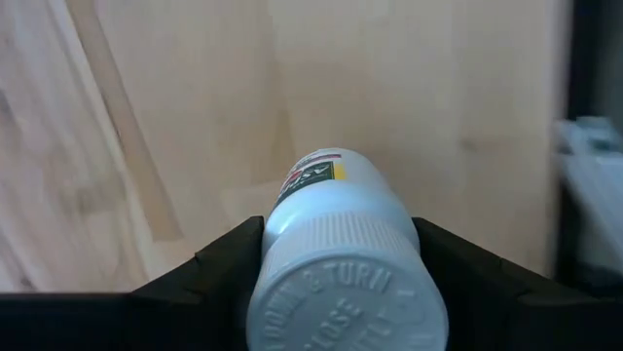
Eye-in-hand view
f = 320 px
Query: Where in the image can you see a white medicine bottle? Format: JSON
Result: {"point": [337, 244]}
Query: Is the spot at pixel 277,181 out past 0.1 meters from the camera? Format: JSON
Result: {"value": true}
Query: From the camera, how far is the cap @ 293,229, in metres? Format: JSON
Result: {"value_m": 0.075}
